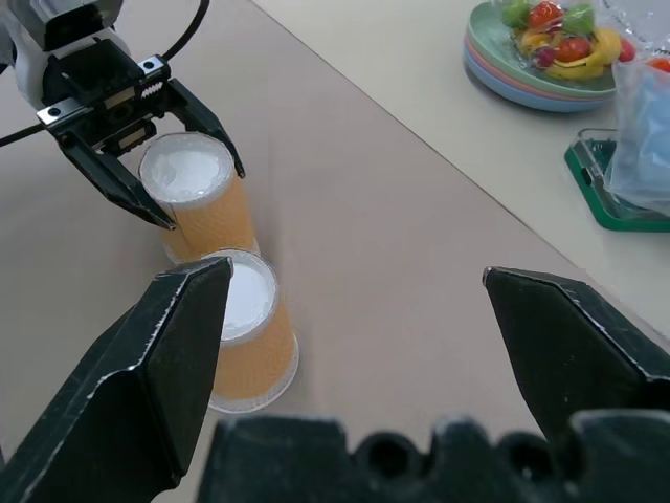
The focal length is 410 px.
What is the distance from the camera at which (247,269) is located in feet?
0.688

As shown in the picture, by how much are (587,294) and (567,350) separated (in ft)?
0.035

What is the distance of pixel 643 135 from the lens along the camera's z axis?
33.6 centimetres

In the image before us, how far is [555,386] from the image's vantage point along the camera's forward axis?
0.075m

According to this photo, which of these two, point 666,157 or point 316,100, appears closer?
point 666,157

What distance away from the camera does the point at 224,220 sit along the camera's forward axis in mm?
247

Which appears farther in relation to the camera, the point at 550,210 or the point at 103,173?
the point at 550,210

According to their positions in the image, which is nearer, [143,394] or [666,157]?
[143,394]

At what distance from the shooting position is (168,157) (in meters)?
0.234

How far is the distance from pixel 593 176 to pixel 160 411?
1.399 ft

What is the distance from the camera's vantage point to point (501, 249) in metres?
0.340

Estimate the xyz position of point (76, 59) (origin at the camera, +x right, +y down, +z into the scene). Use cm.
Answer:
(-14.3, -10.9, 23.1)

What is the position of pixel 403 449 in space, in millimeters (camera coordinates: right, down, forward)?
(9, 25, 52)

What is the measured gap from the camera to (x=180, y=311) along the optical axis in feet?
0.226

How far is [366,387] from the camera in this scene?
0.862 ft

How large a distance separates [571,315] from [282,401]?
0.212 m

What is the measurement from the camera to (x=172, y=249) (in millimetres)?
267

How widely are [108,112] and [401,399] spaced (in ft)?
0.814

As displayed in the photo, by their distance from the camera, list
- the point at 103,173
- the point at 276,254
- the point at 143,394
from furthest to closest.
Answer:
the point at 276,254 > the point at 103,173 > the point at 143,394

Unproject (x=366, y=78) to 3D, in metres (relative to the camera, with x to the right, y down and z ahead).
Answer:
(0.043, -0.200, 0.474)

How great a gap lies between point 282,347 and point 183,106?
6.47 inches

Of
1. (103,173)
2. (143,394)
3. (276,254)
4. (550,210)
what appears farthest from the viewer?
(550,210)

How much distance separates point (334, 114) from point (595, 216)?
0.876 ft
